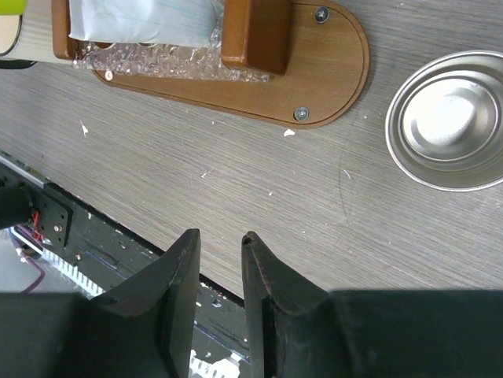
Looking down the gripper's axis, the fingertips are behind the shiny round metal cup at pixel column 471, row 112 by 0.124 metres.
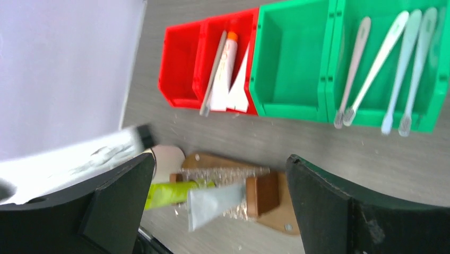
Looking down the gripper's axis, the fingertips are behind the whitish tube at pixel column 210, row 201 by 0.041 metres.
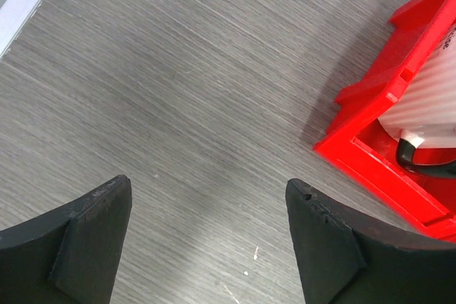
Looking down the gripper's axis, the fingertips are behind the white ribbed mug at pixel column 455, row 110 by 0.050 metres.
